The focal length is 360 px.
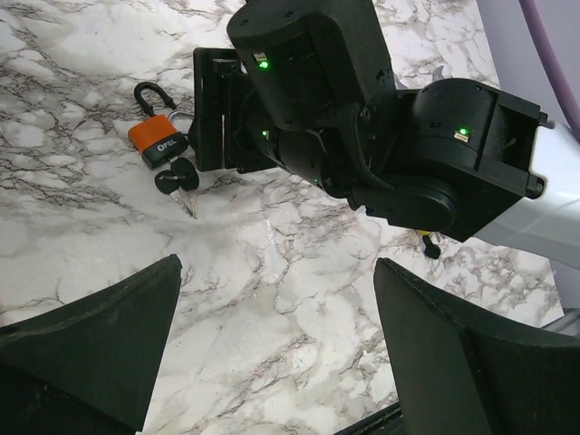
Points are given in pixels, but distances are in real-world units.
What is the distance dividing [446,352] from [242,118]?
239mm

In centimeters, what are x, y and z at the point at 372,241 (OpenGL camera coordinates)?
(10.9, -2.7, -48.7)

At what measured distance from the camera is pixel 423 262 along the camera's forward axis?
1.727 ft

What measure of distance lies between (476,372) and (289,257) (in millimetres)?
356

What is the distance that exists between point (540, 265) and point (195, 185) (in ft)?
2.177

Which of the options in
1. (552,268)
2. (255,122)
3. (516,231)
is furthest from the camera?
(552,268)

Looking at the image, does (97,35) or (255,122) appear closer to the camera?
(255,122)

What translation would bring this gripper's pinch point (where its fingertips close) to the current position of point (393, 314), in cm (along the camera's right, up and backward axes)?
(4.2, -1.4, 2.4)

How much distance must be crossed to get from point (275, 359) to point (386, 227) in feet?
0.784

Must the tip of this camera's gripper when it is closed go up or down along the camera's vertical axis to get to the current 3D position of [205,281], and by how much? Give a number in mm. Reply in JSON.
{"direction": "down", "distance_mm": 43}

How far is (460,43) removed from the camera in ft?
2.282

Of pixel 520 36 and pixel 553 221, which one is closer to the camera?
pixel 553 221

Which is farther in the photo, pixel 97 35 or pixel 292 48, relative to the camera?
pixel 97 35

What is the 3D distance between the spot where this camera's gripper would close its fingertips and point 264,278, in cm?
25.7

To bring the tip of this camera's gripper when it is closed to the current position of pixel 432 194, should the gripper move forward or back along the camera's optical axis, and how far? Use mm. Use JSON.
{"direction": "forward", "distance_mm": 28}

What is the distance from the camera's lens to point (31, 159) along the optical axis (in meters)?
0.316

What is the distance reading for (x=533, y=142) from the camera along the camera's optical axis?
18.2 centimetres

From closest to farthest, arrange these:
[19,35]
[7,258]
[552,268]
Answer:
1. [7,258]
2. [19,35]
3. [552,268]

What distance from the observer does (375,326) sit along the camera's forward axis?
46.2 centimetres

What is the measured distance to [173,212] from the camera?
0.367m

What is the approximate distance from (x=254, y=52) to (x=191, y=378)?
302 millimetres

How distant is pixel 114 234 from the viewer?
1.105ft

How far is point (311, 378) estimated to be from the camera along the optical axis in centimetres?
40.4

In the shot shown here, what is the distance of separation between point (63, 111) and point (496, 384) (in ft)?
1.307

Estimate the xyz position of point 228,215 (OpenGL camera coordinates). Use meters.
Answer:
(-0.071, 0.007, -0.395)

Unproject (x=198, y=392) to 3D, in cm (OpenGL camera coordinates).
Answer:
(-9.1, -16.7, -34.5)

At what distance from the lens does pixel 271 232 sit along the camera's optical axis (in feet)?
1.368
